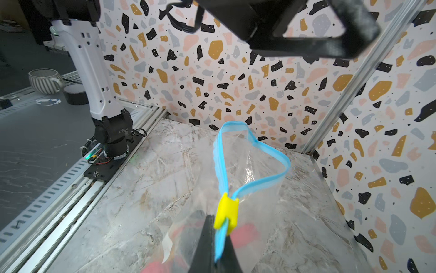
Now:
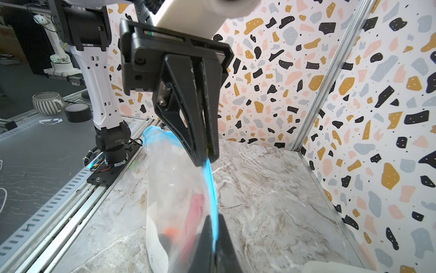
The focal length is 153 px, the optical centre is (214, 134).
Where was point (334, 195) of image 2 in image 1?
[348, 209]
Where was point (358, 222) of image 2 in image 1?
[373, 244]
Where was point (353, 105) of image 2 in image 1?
[385, 114]
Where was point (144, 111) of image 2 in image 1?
[149, 98]
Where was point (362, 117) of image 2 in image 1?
[396, 129]
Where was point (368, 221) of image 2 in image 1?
[386, 246]
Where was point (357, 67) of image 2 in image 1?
[397, 69]
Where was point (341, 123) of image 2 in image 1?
[367, 133]
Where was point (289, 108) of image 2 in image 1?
[306, 108]
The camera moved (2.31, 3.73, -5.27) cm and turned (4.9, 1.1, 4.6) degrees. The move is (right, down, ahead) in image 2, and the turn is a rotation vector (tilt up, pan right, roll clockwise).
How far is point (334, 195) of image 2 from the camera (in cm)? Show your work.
In image 1: (348, 209)
Lens distortion: small, but non-square pixels can throw off triangulation
Depth by eye ≈ 55.6 cm
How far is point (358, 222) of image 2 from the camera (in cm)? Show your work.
In image 1: (373, 244)
Lens distortion: small, but non-square pixels can throw off triangulation
Depth by eye ≈ 46.2 cm
